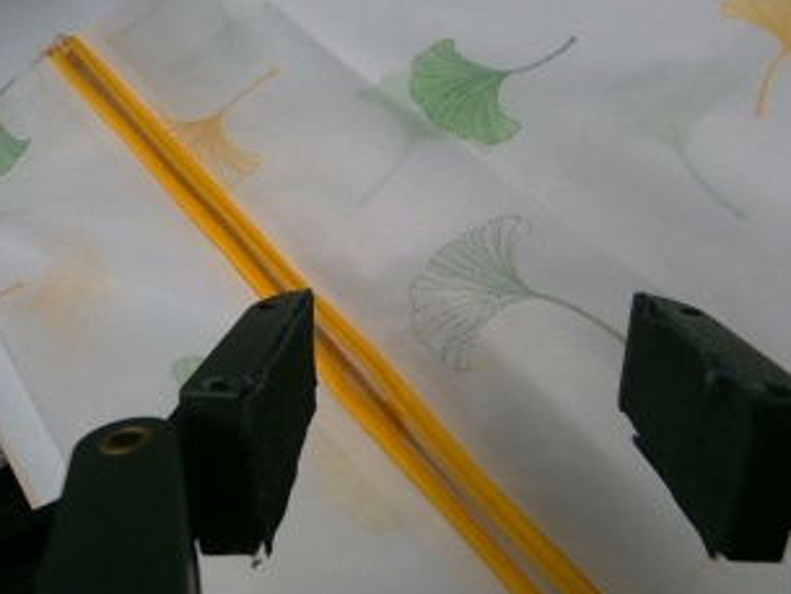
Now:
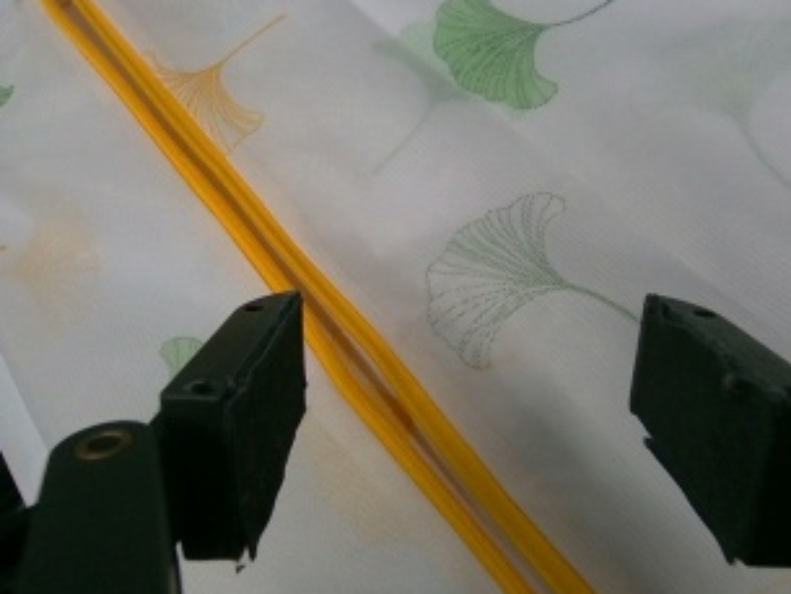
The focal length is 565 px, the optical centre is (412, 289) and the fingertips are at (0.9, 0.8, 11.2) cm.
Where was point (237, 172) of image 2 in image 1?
[237, 207]
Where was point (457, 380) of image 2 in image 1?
[441, 382]
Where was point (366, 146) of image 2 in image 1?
[353, 181]
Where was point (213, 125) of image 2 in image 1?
[215, 167]
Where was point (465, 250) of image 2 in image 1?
[444, 268]
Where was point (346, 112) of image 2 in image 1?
[334, 152]
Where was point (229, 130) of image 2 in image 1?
[229, 171]
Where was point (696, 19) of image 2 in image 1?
[636, 63]
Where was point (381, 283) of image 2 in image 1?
[369, 300]
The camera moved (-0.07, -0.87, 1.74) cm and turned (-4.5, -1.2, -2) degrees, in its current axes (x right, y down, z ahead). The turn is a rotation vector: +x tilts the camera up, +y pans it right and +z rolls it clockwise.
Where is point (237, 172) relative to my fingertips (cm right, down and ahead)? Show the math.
In image 1: (237, 207)
Lens distortion: small
Without the rotation = (237, 207) rotated by (4.5, 1.2, 2) degrees = (251, 156)
Disparity in y = 156 - 172 = -16 px
Pixels from centre = 156 - 289 = -133 px
Depth = (focal length * move down - pixels from centre * move ahead) / disparity = (565 * (-0.87) - (-133) * 1.74) / (-16) = (-491.55 - (-231.42)) / (-16) = -260.13 / (-16) = 16.3 cm
Right of the camera = (x - centre x) * depth / focal length = (237 - 412) * 16.3 / 565 = -5.0 cm
Down from the camera = (y - centre y) * depth / focal length = (172 - 289) * 16.3 / 565 = -3.4 cm
From the fingertips = (right, down, depth) - fingertips = (-5.0, -3.4, 16.3) - (0.9, 0.8, 11.2) = (-5.9, -4.2, 5.1) cm
Between the fingers? no
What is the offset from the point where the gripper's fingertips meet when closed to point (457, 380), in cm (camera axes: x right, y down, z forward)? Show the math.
In image 1: (441, 382)
Lens distortion: small
Without the rotation = (441, 382) rotated by (4.5, 1.2, 2) degrees = (450, 338)
Disparity in y = 338 - 380 = -42 px
Pixels from centre = 338 - 289 = 49 px
Depth = (focal length * move down - pixels from centre * move ahead) / disparity = (565 * (-0.87) - 49 * 1.74) / (-42) = (-491.55 - 85.26) / (-42) = -576.81 / (-42) = 13.7 cm
Right of the camera = (x - centre x) * depth / focal length = (457 - 412) * 13.7 / 565 = 1.1 cm
Down from the camera = (y - centre y) * depth / focal length = (380 - 289) * 13.7 / 565 = 2.2 cm
From the fingertips = (right, down, depth) - fingertips = (1.1, 2.2, 13.7) - (0.9, 0.8, 11.2) = (0.2, 1.4, 2.5) cm
Between the fingers? no
